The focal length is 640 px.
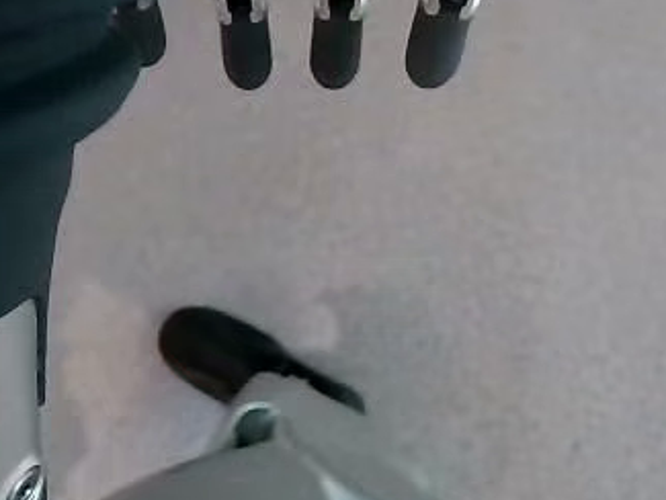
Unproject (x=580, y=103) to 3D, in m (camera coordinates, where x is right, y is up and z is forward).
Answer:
(0.233, 0.140, 0.635)

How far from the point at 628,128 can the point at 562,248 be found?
0.433 ft

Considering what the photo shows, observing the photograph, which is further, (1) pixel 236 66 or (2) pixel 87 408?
(2) pixel 87 408

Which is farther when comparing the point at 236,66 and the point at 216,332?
the point at 216,332

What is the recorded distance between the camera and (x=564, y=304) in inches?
23.96

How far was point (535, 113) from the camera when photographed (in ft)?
2.081

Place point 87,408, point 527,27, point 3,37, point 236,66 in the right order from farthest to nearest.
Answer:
point 527,27
point 87,408
point 236,66
point 3,37

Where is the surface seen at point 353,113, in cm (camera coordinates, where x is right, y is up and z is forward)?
(1.9, 13.5, 63.5)

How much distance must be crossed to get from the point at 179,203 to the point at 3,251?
0.566 m

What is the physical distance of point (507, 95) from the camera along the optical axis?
63.7cm

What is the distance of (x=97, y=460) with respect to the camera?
0.583 metres

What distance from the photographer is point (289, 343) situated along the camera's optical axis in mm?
603

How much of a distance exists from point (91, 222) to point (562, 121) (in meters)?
0.464

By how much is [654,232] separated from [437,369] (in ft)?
0.762

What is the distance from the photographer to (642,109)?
25.01 inches

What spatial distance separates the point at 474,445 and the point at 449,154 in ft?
0.870

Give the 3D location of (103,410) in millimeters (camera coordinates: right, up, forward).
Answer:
(-213, -149, 588)

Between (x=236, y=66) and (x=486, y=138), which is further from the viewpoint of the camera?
(x=486, y=138)

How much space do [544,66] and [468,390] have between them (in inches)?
12.45

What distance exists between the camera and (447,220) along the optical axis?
620mm

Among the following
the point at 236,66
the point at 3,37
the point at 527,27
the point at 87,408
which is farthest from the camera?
the point at 527,27

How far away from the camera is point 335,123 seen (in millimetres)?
634

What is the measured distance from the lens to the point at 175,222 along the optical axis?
2.023ft
